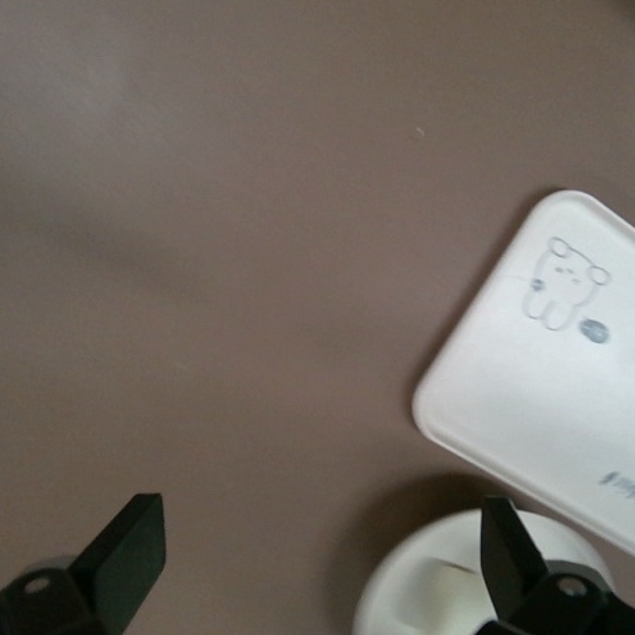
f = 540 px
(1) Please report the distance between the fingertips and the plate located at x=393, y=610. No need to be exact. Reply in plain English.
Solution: 336mm away.
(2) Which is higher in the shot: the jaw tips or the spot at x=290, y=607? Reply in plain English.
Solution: In the shot, the jaw tips appear higher than the spot at x=290, y=607.
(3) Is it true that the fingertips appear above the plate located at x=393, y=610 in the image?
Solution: Yes.
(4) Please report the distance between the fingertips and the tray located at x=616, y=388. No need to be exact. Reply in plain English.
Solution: 365mm away.
